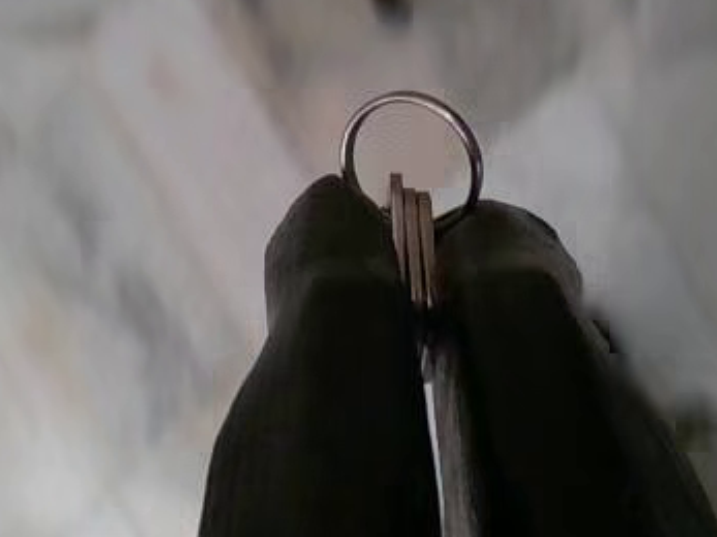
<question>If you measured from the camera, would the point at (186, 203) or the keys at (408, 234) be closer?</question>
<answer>The keys at (408, 234) is in front.</answer>
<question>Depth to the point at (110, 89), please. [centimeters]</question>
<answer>73.4 cm, roughly.</answer>
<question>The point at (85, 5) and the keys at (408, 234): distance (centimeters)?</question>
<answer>That's roughly 73.7 cm.</answer>
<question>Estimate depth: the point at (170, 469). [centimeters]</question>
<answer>About 75.3 cm.</answer>
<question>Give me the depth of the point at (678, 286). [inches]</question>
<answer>That's 24.7 in.</answer>
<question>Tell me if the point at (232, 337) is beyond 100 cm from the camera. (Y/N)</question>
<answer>N</answer>
